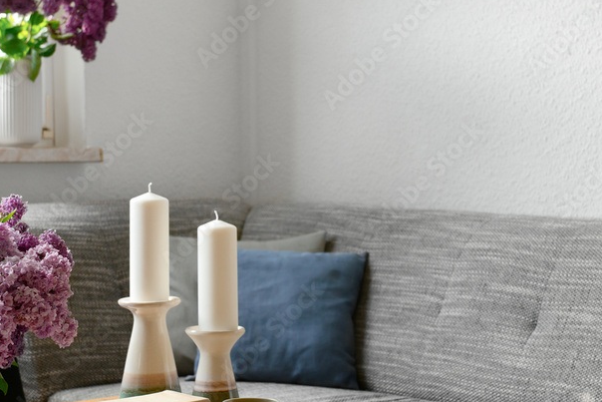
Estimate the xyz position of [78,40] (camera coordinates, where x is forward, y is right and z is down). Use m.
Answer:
(2.81, -0.59, -0.42)

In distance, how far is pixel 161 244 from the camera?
1.53 meters

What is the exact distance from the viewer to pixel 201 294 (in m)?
1.52

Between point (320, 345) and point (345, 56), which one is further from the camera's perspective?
point (345, 56)

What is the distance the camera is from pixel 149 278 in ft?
5.02

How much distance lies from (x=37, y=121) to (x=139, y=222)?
1.51 m

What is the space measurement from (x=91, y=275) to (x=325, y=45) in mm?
1044

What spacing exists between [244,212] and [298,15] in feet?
2.14

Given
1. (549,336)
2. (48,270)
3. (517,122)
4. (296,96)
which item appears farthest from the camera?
(296,96)

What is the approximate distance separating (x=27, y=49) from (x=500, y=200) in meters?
1.30

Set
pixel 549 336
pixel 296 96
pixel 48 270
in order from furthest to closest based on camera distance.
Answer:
pixel 296 96 → pixel 549 336 → pixel 48 270

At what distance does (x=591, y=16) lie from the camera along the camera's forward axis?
8.24 ft

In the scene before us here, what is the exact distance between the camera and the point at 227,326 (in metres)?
1.51

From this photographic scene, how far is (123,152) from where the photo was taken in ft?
10.3

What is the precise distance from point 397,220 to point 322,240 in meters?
0.20

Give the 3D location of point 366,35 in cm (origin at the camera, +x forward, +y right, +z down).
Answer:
(304, 19, -47)

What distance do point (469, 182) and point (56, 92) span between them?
1.24 meters

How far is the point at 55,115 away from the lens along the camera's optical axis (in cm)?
311

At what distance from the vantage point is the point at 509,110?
8.82ft

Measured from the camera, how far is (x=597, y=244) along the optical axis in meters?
2.24

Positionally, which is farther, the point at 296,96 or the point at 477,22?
the point at 296,96

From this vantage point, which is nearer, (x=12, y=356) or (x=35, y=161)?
(x=12, y=356)

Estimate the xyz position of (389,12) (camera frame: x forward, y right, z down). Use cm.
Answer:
(297, 25, -53)
